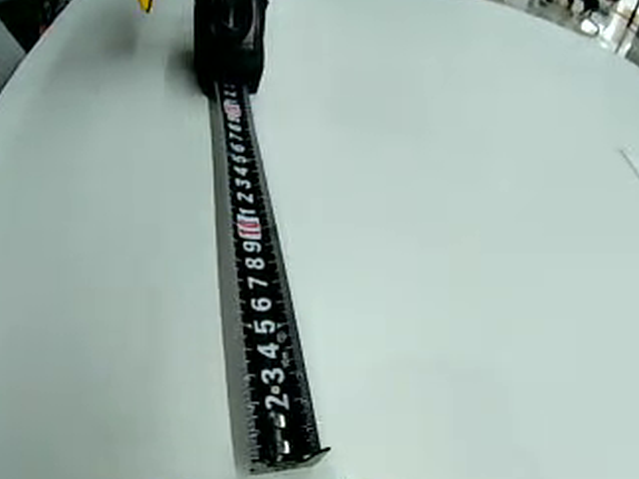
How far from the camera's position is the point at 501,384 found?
0.548 feet

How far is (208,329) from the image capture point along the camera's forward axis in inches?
6.36

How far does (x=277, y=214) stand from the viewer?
205 mm

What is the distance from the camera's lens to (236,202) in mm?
197

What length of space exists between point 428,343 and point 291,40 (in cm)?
27.9

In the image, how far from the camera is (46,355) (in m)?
0.14

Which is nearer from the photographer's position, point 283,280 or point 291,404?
point 291,404

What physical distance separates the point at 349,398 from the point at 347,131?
0.542ft

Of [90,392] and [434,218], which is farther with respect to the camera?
[434,218]

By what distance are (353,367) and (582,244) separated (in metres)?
0.18

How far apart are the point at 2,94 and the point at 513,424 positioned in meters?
0.41

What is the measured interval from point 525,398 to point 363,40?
31.9 centimetres

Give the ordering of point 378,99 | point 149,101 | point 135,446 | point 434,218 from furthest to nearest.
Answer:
point 378,99 > point 149,101 > point 434,218 > point 135,446

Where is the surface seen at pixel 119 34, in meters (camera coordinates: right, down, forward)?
(-0.178, -0.198, 0.326)

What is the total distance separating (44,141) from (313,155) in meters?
0.17

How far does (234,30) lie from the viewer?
0.796 ft

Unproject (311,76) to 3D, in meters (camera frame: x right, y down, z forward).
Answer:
(-0.003, -0.122, 0.297)

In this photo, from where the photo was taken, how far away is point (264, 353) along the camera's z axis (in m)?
0.15

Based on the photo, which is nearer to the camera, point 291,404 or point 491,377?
point 291,404

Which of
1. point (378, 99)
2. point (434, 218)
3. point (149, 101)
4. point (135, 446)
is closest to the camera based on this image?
point (135, 446)

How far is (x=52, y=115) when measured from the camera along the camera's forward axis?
239mm

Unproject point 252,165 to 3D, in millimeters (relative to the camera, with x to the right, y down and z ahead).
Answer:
(-35, -40, 218)

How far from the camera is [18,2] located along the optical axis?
830mm
